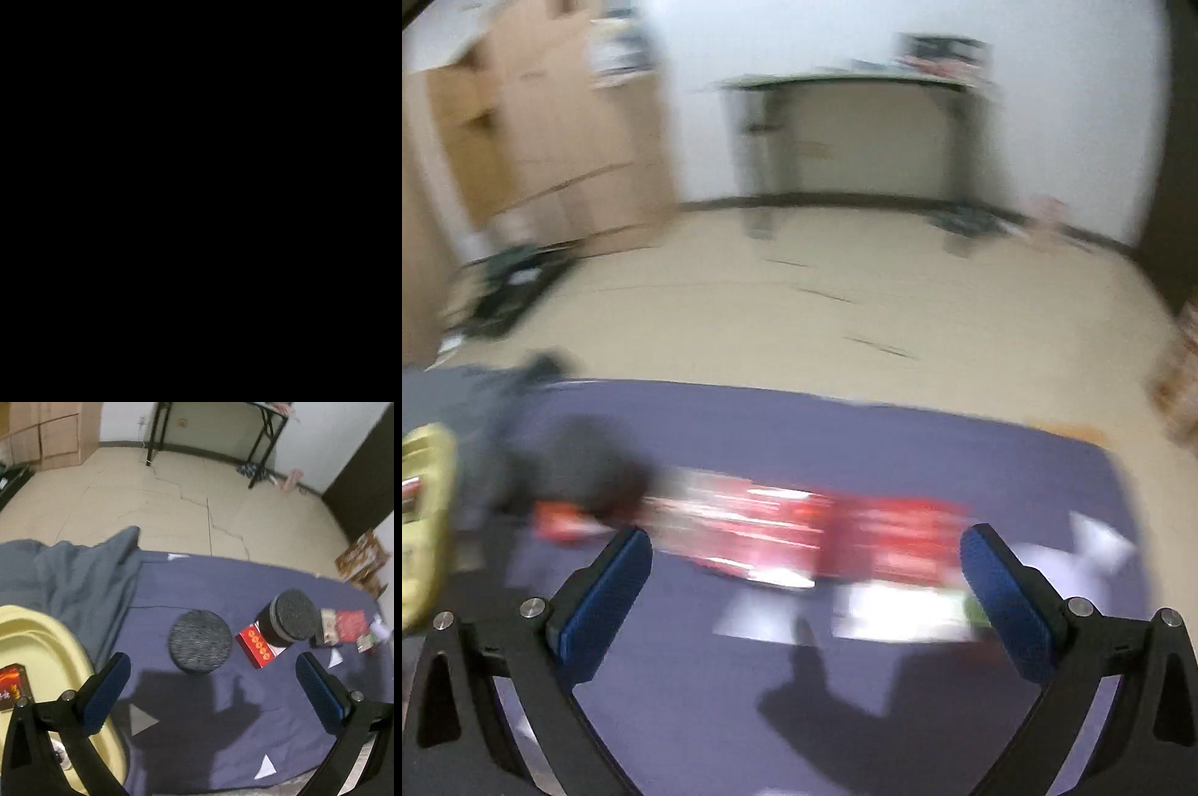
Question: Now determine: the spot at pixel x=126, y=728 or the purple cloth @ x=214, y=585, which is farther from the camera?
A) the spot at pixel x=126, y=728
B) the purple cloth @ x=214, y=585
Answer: B

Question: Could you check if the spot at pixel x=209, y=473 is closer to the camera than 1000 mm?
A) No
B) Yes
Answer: A

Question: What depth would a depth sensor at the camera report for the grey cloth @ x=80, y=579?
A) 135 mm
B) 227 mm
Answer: B

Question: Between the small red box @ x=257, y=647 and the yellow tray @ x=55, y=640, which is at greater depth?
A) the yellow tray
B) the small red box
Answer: B

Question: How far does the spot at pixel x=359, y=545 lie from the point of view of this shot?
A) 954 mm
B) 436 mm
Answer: A

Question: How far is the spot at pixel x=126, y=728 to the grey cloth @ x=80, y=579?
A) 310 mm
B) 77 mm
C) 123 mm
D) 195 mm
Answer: D

